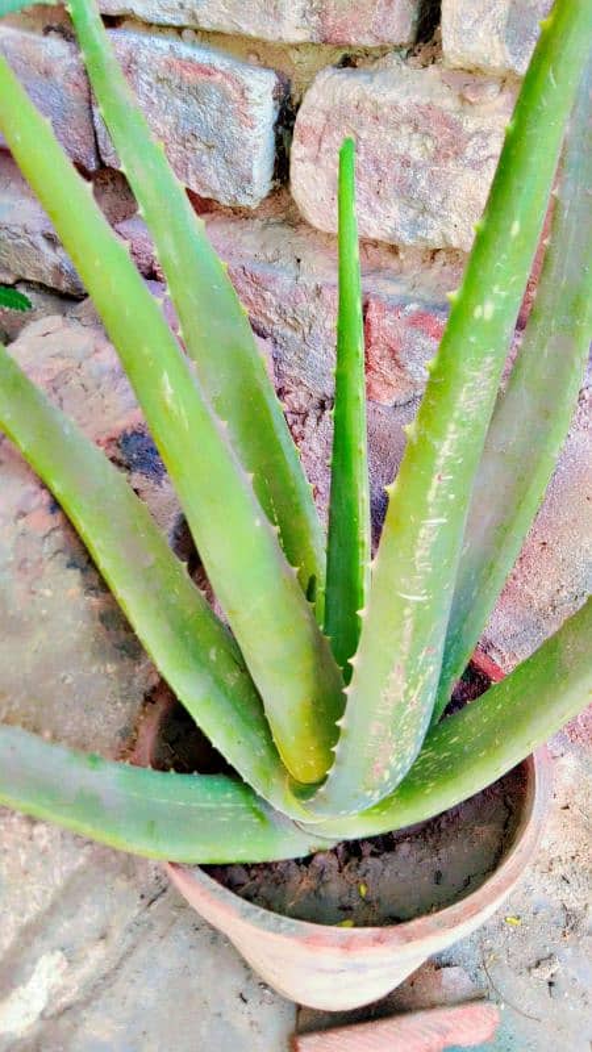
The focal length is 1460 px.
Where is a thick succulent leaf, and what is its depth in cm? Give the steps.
Location: (349, 443)
Edges: (345, 676), (349, 140)
Size in the image = √((349 − 345)² + (676 − 140)²) = 536 px
Real size ≈ 26.5 cm
Distance = focal length × real size / size in the image = 1460 × 26.5 / 536 = 72.2 cm
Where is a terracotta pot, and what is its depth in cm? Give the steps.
Location: (359, 950)
Edges: (245, 954), (533, 855)
Size in the image = √((533 − 245)² + (954 − 855)²) = 305 px
Real size ≈ 15.8 cm
Distance = focal length × real size / size in the image = 1460 × 15.8 / 305 = 75.6 cm
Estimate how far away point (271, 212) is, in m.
0.972
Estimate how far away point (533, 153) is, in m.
0.521
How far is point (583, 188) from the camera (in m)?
0.693
